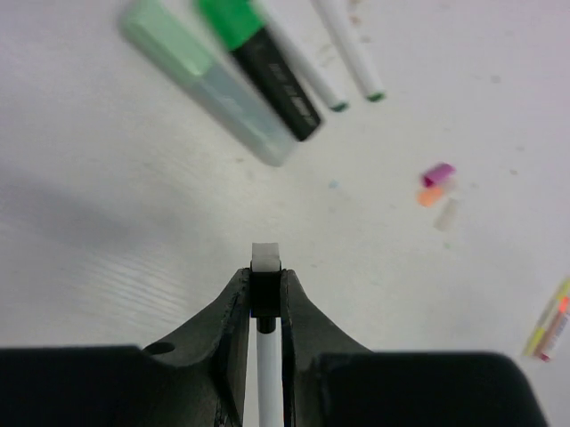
1. Give me the range from the camera to the spot at pixel (104, 105).
a. 18 cm b. 10 cm
a.
2. which of the spot at pixel (472, 168) and the spot at pixel (373, 205) does the camera see from farther away
a. the spot at pixel (472, 168) b. the spot at pixel (373, 205)
a.
3. Of the spot at pixel (116, 172) and the spot at pixel (276, 129), which has the smaller depth?
a. the spot at pixel (276, 129) b. the spot at pixel (116, 172)
b.
4. What's the camera's distance to the spot at pixel (259, 237)?
a. 24 cm b. 5 cm c. 2 cm d. 11 cm
a.
5. What's the depth to the spot at pixel (105, 302)?
a. 20 cm b. 12 cm
a.
6. Now find how far the spot at pixel (259, 237) is from the spot at pixel (105, 302).
a. 5 cm b. 10 cm
b.
7. Calculate the distance from the spot at pixel (276, 129) to the spot at pixel (472, 168).
a. 5 cm b. 14 cm c. 23 cm d. 9 cm
c.
8. Distance from the spot at pixel (104, 105) to the spot at pixel (116, 172)?
a. 6 cm b. 4 cm
b.
